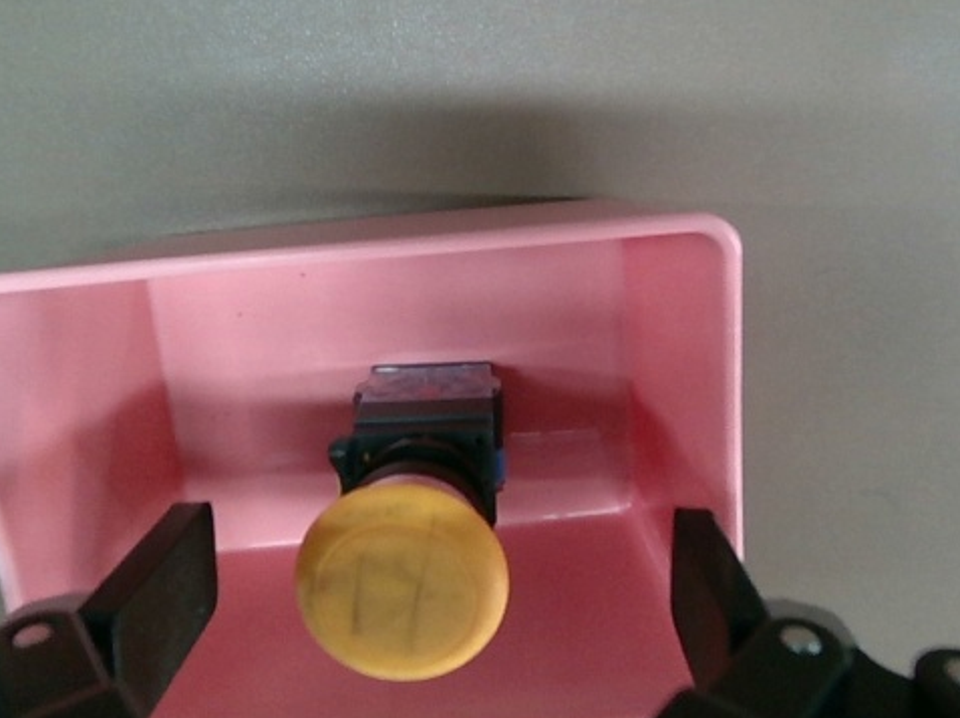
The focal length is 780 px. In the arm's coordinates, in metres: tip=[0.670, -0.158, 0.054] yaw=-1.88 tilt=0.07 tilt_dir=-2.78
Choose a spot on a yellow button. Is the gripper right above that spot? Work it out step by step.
Yellow button: pixel (401, 584)
Going straight down, the gripper lands at: (450, 527)
Offset right in the picture ≈ -0.008 m
Offset up in the picture ≈ 0.004 m
Picture right, in the arm's axes = (cos(yaw), sin(yaw)) = (cos(-1.88), sin(-1.88)) = (-0.304, -0.953)
Picture up, in the arm's axes = (-sin(yaw), cos(yaw)) = (0.953, -0.304)
Move = offset right * picture right + offset up * picture up = -0.008 * (-0.304, -0.953) + 0.004 * (0.953, -0.304) = (0.006, 0.006) m
Target = tip + move = (0.670, -0.158) + (0.006, 0.006) = (0.676, -0.152) m
Length of the move = sqrt(0.006^2 + 0.006^2) = 0.008 m
Lined up (within 0.02 m)? 0.008 < 0.02, so yes
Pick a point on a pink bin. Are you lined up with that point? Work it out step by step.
Pink bin: pixel (339, 244)
Going straight down, the gripper lands at: (450, 527)
Offset right in the picture ≈ -0.019 m
Offset up in the picture ≈ 0.062 m
Picture right, in the arm's axes = (cos(yaw), sin(yaw)) = (cos(-1.88), sin(-1.88)) = (-0.304, -0.953)
Picture up, in the arm's axes = (-sin(yaw), cos(yaw)) = (0.953, -0.304)
Move = offset right * picture right + offset up * picture up = -0.019 * (-0.304, -0.953) + 0.062 * (0.953, -0.304) = (0.065, -0.001) m
Target = tip + move = (0.670, -0.158) + (0.065, -0.001) = (0.735, -0.159) m
Length of the move = sqrt(0.065^2 + (-0.001)^2) = 0.065 m
Lined up (within 0.02 m)? 0.065 >= 0.02, so no
